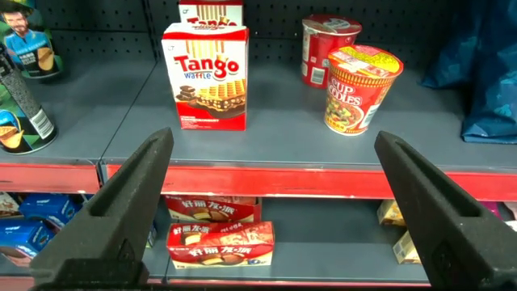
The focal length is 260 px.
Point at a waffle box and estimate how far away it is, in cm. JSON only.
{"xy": [191, 207], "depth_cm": 68.9}
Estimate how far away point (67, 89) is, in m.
0.476
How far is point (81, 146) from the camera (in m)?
0.367
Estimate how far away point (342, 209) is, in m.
0.796
